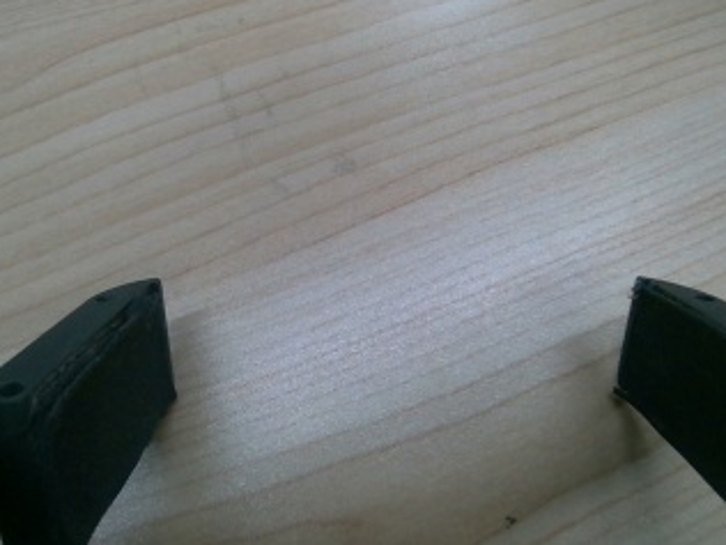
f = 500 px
the spot at (290, 97) camera range: 12.5 cm
the spot at (511, 359) camera range: 10.3 cm
the spot at (504, 221) camera range: 11.5 cm
the spot at (297, 166) camera range: 11.8 cm
the spot at (437, 343) camera range: 10.4 cm
the spot at (501, 125) camera range: 12.5 cm
viewer distance to the spot at (658, 74): 13.3 cm
real distance the spot at (501, 125) to the spot at (511, 359): 5.8 cm
